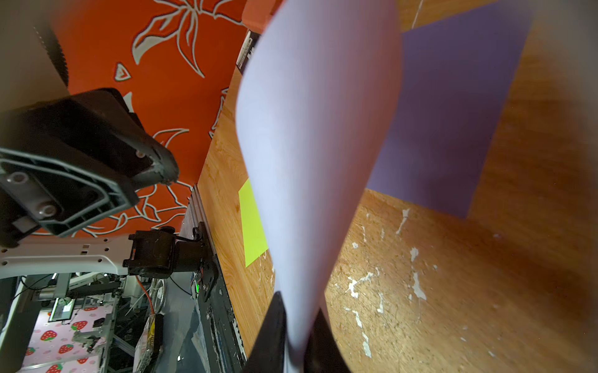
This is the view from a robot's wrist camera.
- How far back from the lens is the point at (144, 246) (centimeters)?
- 40.8 cm, roughly.
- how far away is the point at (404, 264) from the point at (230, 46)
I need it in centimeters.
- Roughly 73.9 cm.
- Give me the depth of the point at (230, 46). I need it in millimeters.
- 664 mm, roughly.
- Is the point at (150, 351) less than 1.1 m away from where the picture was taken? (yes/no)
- Yes
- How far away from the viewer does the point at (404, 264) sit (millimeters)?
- Depth: 163 mm.
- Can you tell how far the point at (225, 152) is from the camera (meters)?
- 0.562 m from the camera.
